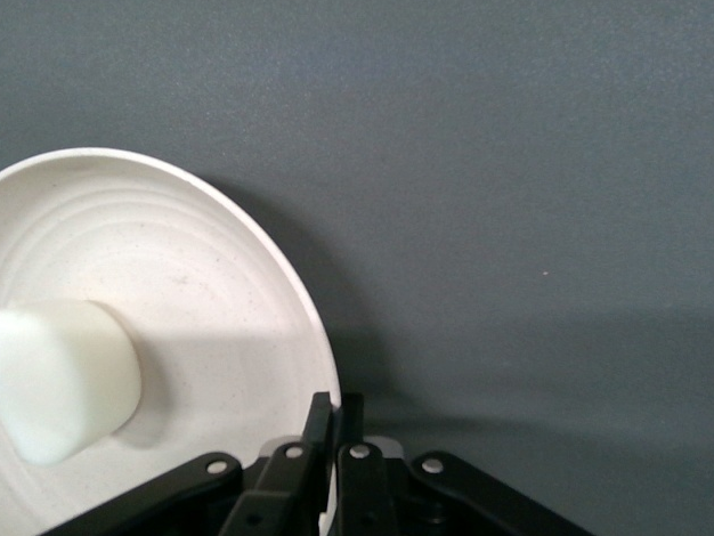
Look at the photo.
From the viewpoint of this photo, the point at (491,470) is 16.7cm away.
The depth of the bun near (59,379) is 15.2cm.
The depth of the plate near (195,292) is 16.8cm.
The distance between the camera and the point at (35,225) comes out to 16.8cm.
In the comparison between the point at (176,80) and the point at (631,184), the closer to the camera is the point at (631,184).
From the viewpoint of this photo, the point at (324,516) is 14.6cm away.
